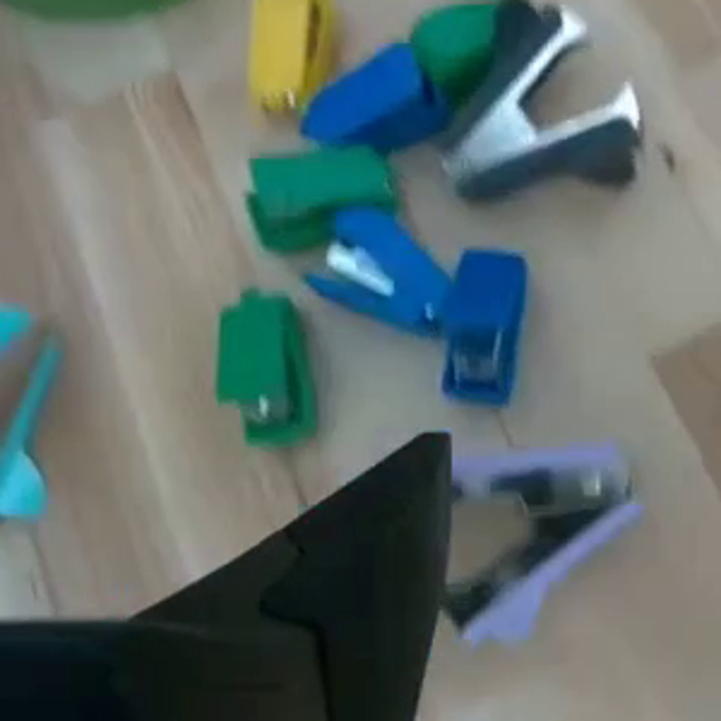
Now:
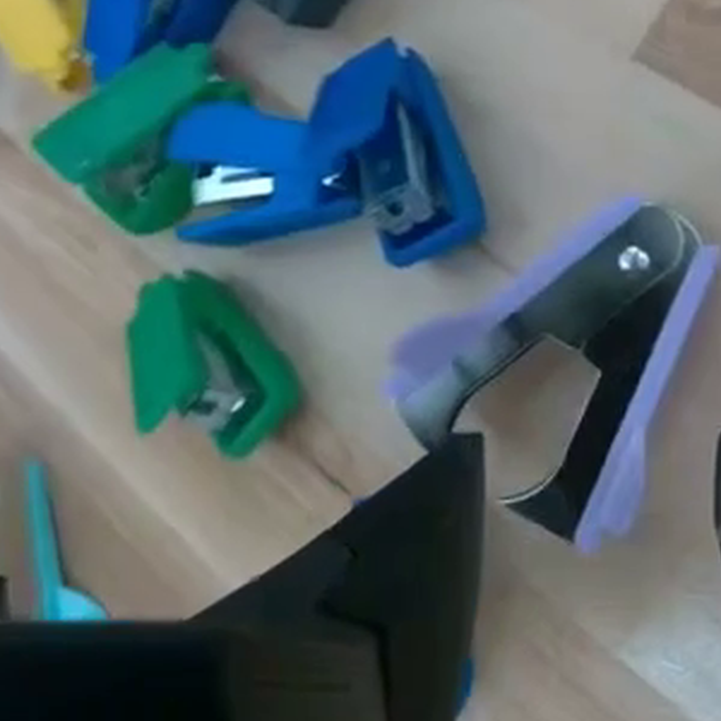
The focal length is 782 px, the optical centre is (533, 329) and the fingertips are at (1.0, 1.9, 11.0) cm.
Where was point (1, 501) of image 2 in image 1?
[22, 364]
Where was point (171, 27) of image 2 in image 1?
[376, 133]
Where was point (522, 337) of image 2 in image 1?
[505, 492]
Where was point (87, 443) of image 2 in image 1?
[112, 359]
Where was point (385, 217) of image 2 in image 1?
[462, 364]
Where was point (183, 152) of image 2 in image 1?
[345, 230]
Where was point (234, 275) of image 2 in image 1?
[308, 312]
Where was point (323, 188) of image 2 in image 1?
[423, 317]
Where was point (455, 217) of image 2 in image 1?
[498, 390]
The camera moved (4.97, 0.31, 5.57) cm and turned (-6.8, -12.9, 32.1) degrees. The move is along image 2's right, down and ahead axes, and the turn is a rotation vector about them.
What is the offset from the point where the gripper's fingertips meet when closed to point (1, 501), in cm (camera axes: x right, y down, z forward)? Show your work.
Match in image 1: (22, 364)
Lens distortion: small
Corrected for the turn = (22, 364) rotated by (6.8, 12.9, -32.1) degrees = (301, 468)
Parallax in x = 301 - 1 = 300 px
Pixels from centre = 301 - 533 = -232 px
Depth = (focal length × move right - pixels from centre × move ahead) / parallax = (782 × 4.97 - (-232) × 5.57) / 300 = (3886.54 - (-1292.24)) / 300 = 5178.78 / 300 = 17.3 cm
Right of the camera = (x - centre x) × depth / focal length = (1 - 533) × 17.3 / 782 = -11.8 cm
Down from the camera = (y - centre y) × depth / focal length = (501 - 329) × 17.3 / 782 = 3.8 cm
Offset = (right, down, depth) - fingertips = (-11.8, 3.8, 17.3) - (1.0, 1.9, 11.0) = (-12.8, 1.9, 6.3) cm
Between the fingers? no
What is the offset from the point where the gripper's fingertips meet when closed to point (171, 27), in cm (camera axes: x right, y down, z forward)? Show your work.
Match in image 1: (376, 133)
Lens distortion: small
Corrected for the turn = (376, 133) rotated by (6.8, 12.9, -32.1) degrees = (439, 111)
Parallax in x = 439 - 171 = 268 px
Pixels from centre = 439 - 533 = -94 px
Depth = (focal length × move right - pixels from centre × move ahead) / parallax = (782 × 4.97 - (-94) × 5.57) / 268 = (3886.54 - (-523.58)) / 268 = 4410.12 / 268 = 16.5 cm
Right of the camera = (x - centre x) × depth / focal length = (171 - 533) × 16.5 / 782 = -7.6 cm
Down from the camera = (y - centre y) × depth / focal length = (27 - 329) × 16.5 / 782 = -6.4 cm
Offset = (right, down, depth) - fingertips = (-7.6, -6.4, 16.5) - (1.0, 1.9, 11.0) = (-8.6, -8.3, 5.5) cm
Between the fingers? no
